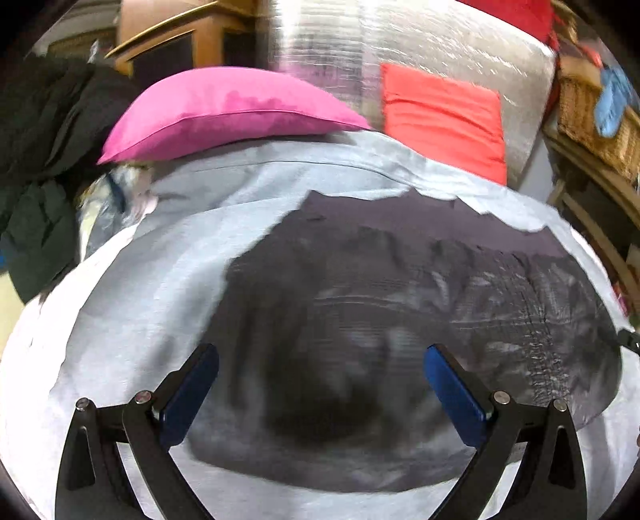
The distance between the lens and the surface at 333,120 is 314 mm.
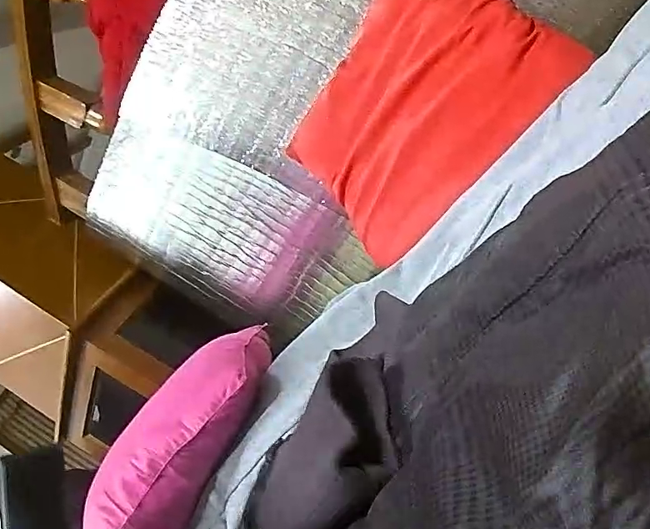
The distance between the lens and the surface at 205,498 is 595 mm.
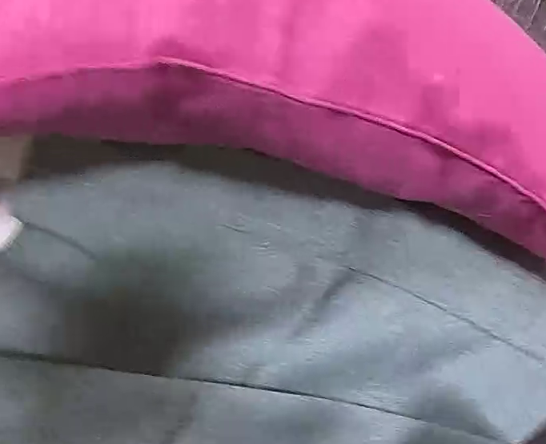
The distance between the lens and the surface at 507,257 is 262 mm.
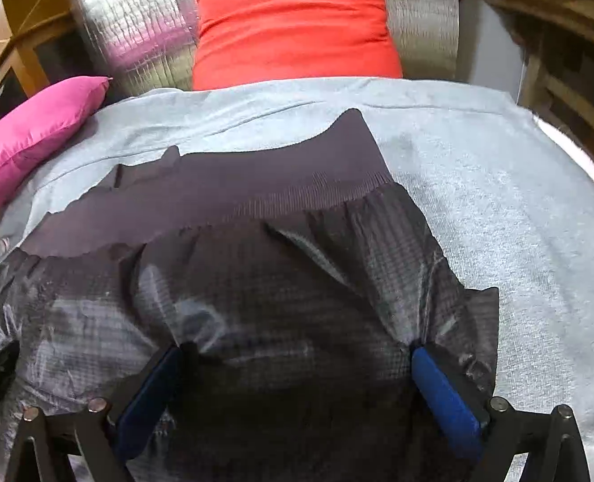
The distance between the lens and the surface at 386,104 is 294 mm.
